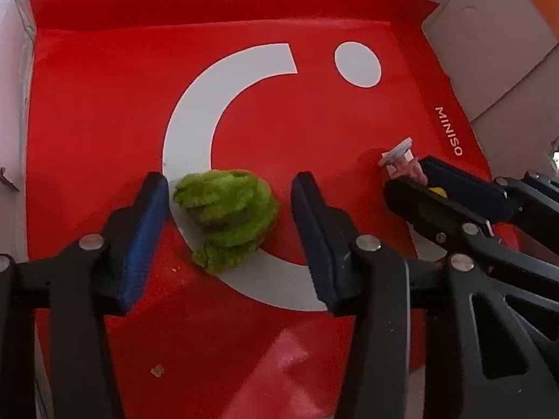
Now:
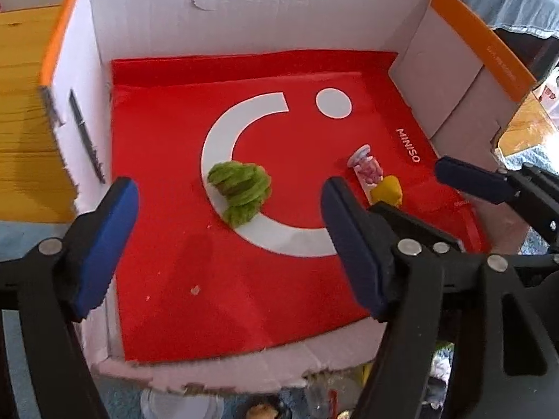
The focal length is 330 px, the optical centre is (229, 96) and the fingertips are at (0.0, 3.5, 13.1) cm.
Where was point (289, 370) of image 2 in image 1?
out of view
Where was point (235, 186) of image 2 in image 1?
[220, 218]
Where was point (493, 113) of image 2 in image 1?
out of view
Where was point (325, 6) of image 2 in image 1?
out of view
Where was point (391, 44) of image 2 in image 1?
out of view
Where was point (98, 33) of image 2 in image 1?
out of view
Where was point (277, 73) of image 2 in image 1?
[282, 14]
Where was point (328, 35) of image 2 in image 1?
out of view
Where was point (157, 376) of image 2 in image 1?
out of view
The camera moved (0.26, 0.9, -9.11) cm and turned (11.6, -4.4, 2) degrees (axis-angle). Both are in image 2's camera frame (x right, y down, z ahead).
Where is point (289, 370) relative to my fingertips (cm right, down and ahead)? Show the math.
In image 1: out of view, so can't triangulate
Depth by eye ≈ 11.1 cm
Right of the camera ≈ 2.7 cm
Down from the camera ≈ 12.6 cm
From the fingertips = (right, down, depth) − fingertips = (2.7, 12.6, 11.1) − (0.0, 3.5, 13.1) = (2.7, 9.1, -2.0) cm
If I closed now, would that point be between the fingertips? no
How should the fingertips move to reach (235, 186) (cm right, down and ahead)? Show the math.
In image 1: (220, 218)
Lens distortion: small
Corrected for the turn = (220, 218) rotated by (-11.6, 4.4, -2) degrees = (252, 301)
Shift in y = 301 − 186 = 115 px
Pixels from centre = 301 − 96 = 205 px
Depth = (focal length × move down − pixels from centre × move ahead) / shift = (330 × 0.9 − 205 × (-9.11)) / 115 = (297 − (-1867.55)) / 115 = 2164.55 / 115 = 18.8 cm
Right of the camera = (x − centre x) × depth / focal length = (235 − 229) × 18.8 / 330 = 0.3 cm
Down from the camera = (y − centre y) × depth / focal length = (186 − 96) × 18.8 / 330 = 5.1 cm
From the fingertips = (right, down, depth) − fingertips = (0.3, 5.1, 18.8) − (0.0, 3.5, 13.1) = (0.3, 1.6, 5.7) cm
If I closed now, would that point be between the fingertips? no
